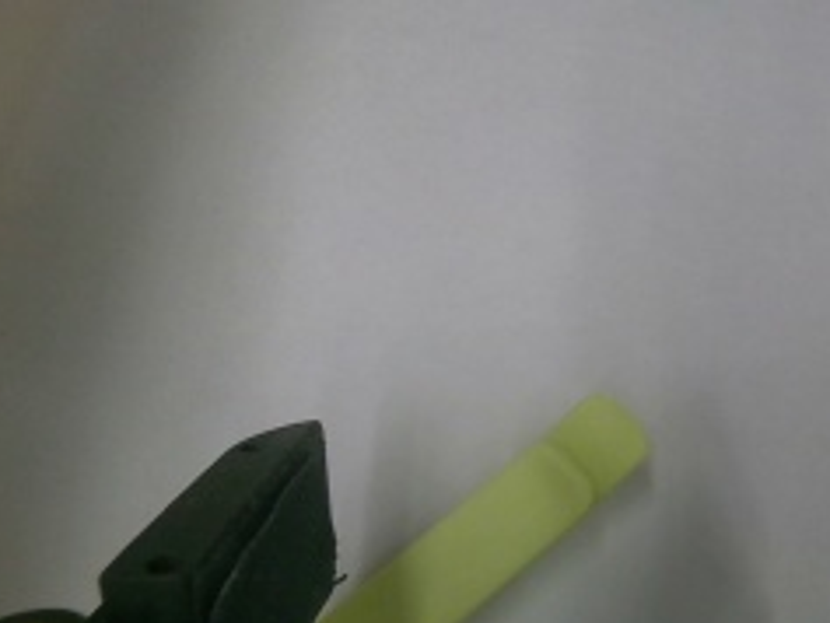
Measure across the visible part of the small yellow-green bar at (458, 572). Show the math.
Real size ≈ 1.3 cm
Edge pixels: (423, 532), (483, 601)
Size in pixels = √((483 - 423)² + (601 - 532)²) = 91 px
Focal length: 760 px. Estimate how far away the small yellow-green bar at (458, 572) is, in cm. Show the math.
Distance = focal length × real size / size in pixels = 760 × 1.3 / 91 = 10.9 cm
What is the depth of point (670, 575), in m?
0.118
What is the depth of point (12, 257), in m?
0.132
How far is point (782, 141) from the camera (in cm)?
14.2
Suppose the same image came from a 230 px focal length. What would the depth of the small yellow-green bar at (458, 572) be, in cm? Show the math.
Distance = focal length × real size / size in pixels = 230 × 1.3 / 91 = 3.3 cm
